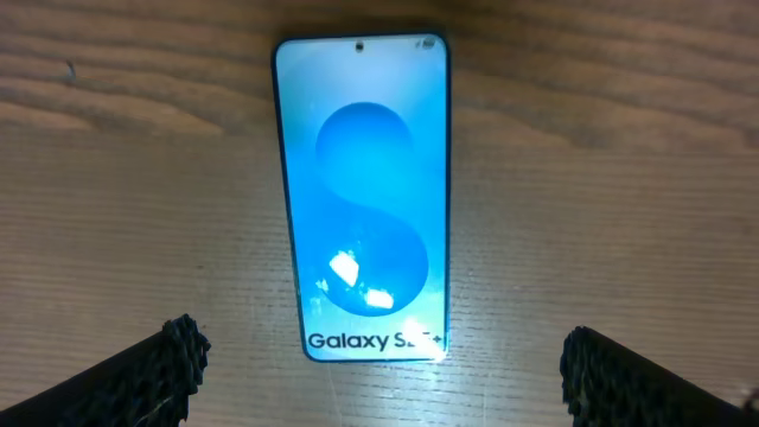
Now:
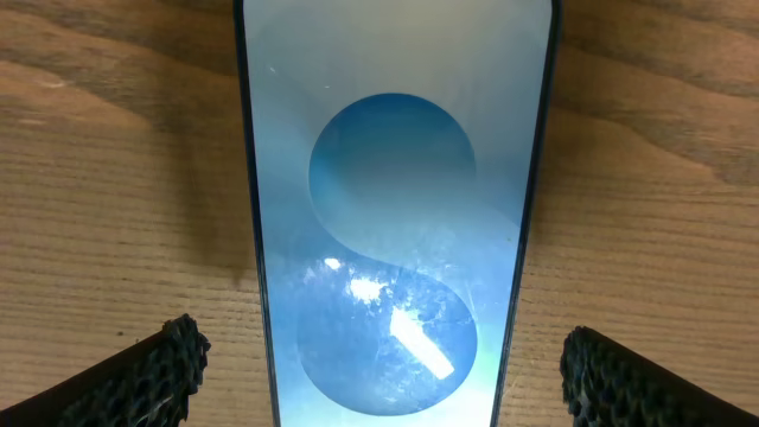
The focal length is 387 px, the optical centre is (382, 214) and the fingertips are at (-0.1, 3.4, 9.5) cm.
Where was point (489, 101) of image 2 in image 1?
[416, 103]
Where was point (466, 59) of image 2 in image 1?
[400, 80]
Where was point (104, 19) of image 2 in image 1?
[199, 72]
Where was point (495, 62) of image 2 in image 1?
[416, 81]
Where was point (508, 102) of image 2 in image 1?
[427, 103]
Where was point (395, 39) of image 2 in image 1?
[360, 72]
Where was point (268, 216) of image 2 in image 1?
[293, 179]
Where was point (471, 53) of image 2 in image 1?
[403, 77]
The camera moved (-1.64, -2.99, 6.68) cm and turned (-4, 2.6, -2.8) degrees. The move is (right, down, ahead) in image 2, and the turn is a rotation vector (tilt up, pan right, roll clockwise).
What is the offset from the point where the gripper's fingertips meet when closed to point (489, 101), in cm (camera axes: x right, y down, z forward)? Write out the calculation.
Match in image 1: (416, 103)
Lens distortion: small
Without the rotation = (416, 103) rotated by (4, -2.6, 2.8) degrees = (405, 75)
Parallax in x = 405 - 489 = -84 px
Pixels from centre = 405 - 382 = 23 px
Depth = (focal length · move right - pixels from centre · move ahead) / parallax = (387 · (-1.64) - 23 · 6.68) / (-84) = (-634.68 - 153.64) / (-84) = -788.32 / (-84) = 9.4 cm
Right of the camera = (x - centre x) · depth / focal length = (489 - 382) · 9.4 / 387 = 2.6 cm
Down from the camera = (y - centre y) · depth / focal length = (101 - 214) · 9.4 / 387 = -2.7 cm
Offset = (right, down, depth) - fingertips = (2.6, -2.7, 9.4) - (-0.1, 3.4, 9.5) = (2.7, -6.1, -0.1) cm
Would closing now pinch that exact spot? no
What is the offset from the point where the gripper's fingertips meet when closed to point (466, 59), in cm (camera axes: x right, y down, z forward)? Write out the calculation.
Match in image 1: (400, 80)
Lens distortion: small
Without the rotation = (400, 80) rotated by (4, -2.6, 2.8) degrees = (390, 50)
Parallax in x = 390 - 466 = -76 px
Pixels from centre = 390 - 382 = 8 px
Depth = (focal length · move right - pixels from centre · move ahead) / parallax = (387 · (-1.64) - 8 · 6.68) / (-76) = (-634.68 - 53.44) / (-76) = -688.12 / (-76) = 9.1 cm
Right of the camera = (x - centre x) · depth / focal length = (466 - 382) · 9.1 / 387 = 2.0 cm
Down from the camera = (y - centre y) · depth / focal length = (59 - 214) · 9.1 / 387 = -3.6 cm
Offset = (right, down, depth) - fingertips = (2.0, -3.6, 9.1) - (-0.1, 3.4, 9.5) = (2.1, -7.0, -0.4) cm
Would closing now pinch that exact spot? no
